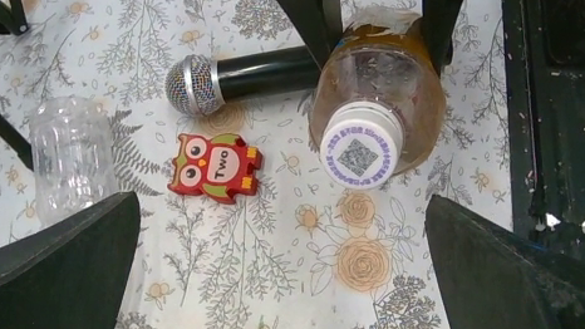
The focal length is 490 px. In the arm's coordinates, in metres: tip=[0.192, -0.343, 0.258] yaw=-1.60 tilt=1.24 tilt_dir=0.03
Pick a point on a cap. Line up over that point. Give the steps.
Cap: at (363, 137)
Going straight down, the gripper lands at: (339, 281)
Offset right in the image ≈ 0.024 m
Offset up in the image ≈ 0.031 m
Image right, in the arm's axes = (cos(yaw), sin(yaw)) = (cos(-1.60), sin(-1.60)) = (-0.029, -1.000)
Image up, in the arm's axes = (-sin(yaw), cos(yaw)) = (1.000, -0.029)
Move = offset right × image right + offset up × image up = 0.024 × (-0.029, -1.000) + 0.031 × (1.000, -0.029) = (0.030, -0.025) m
Goal = tip + move = (0.192, -0.343) + (0.030, -0.025) = (0.222, -0.368) m
Length of the move = √(0.030² + (-0.025)²) = 0.039 m
Lined up before moving (within 0.02 m)? 0.039 ≥ 0.02, so no
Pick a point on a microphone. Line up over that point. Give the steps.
Microphone: at (201, 86)
Going straight down, the gripper lands at: (339, 281)
Offset right in the image ≈ -0.100 m
Offset up in the image ≈ 0.145 m
Image right, in the arm's axes = (cos(yaw), sin(yaw)) = (cos(-1.60), sin(-1.60)) = (-0.029, -1.000)
Image up, in the arm's axes = (-sin(yaw), cos(yaw)) = (1.000, -0.029)
Move = offset right × image right + offset up × image up = -0.100 × (-0.029, -1.000) + 0.145 × (1.000, -0.029) = (0.148, 0.096) m
Goal = tip + move = (0.192, -0.343) + (0.148, 0.096) = (0.340, -0.247) m
Length of the move = √(0.148² + 0.096²) = 0.176 m
Lined up before moving (within 0.02 m)? 0.176 ≥ 0.02, so no
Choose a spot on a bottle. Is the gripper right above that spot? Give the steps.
Bottle: at (379, 102)
Going straight down, the gripper lands at: (339, 281)
Offset right in the image ≈ 0.032 m
Offset up in the image ≈ 0.049 m
Image right, in the arm's axes = (cos(yaw), sin(yaw)) = (cos(-1.60), sin(-1.60)) = (-0.029, -1.000)
Image up, in the arm's axes = (-sin(yaw), cos(yaw)) = (1.000, -0.029)
Move = offset right × image right + offset up × image up = 0.032 × (-0.029, -1.000) + 0.049 × (1.000, -0.029) = (0.048, -0.033) m
Goal = tip + move = (0.192, -0.343) + (0.048, -0.033) = (0.240, -0.376) m
Length of the move = √(0.048² + (-0.033)²) = 0.058 m
Lined up (within 0.02 m)? 0.058 ≥ 0.02, so no
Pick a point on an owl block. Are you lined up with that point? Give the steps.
Owl block: at (217, 167)
Going straight down, the gripper lands at: (339, 281)
Offset right in the image ≈ -0.093 m
Offset up in the image ≈ 0.087 m
Image right, in the arm's axes = (cos(yaw), sin(yaw)) = (cos(-1.60), sin(-1.60)) = (-0.029, -1.000)
Image up, in the arm's axes = (-sin(yaw), cos(yaw)) = (1.000, -0.029)
Move = offset right × image right + offset up × image up = -0.093 × (-0.029, -1.000) + 0.087 × (1.000, -0.029) = (0.090, 0.090) m
Goal = tip + move = (0.192, -0.343) + (0.090, 0.090) = (0.282, -0.253) m
Length of the move = √(0.090² + 0.090²) = 0.127 m
Lined up (within 0.02 m)? 0.127 ≥ 0.02, so no
